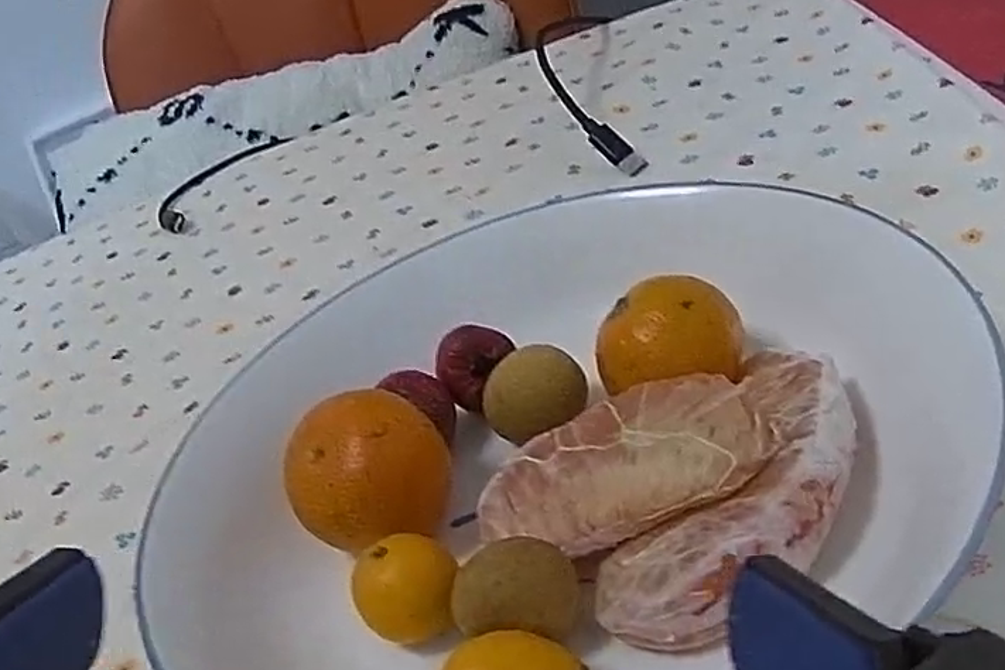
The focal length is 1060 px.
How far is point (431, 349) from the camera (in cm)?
31.8
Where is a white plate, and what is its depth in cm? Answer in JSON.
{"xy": [257, 645], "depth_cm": 23.9}
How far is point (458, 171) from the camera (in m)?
0.471
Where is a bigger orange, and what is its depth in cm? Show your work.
Position in the image: (368, 465)
Edges: (284, 487), (448, 450)
Apparent span = sqrt((448 - 284)**2 + (487 - 450)**2) = 168 px
True span ~ 4.3 cm
Depth = focal length * true span / apparent span = 1060 * 4.3 / 168 = 27.1 cm
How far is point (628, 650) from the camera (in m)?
0.217
